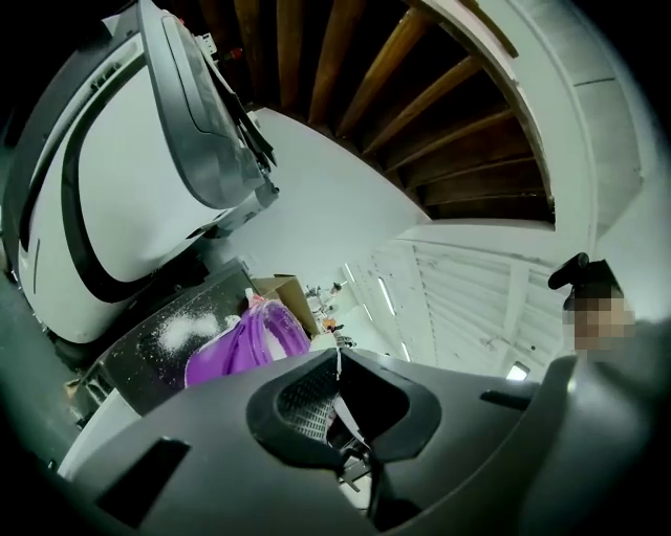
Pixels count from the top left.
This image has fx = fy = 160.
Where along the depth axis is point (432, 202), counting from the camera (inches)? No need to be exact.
59

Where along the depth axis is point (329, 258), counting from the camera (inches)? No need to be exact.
61

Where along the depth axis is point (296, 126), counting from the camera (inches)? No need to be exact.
43

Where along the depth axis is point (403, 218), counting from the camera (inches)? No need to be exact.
60

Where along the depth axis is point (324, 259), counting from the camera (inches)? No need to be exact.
60

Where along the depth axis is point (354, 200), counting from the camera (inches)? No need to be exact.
55

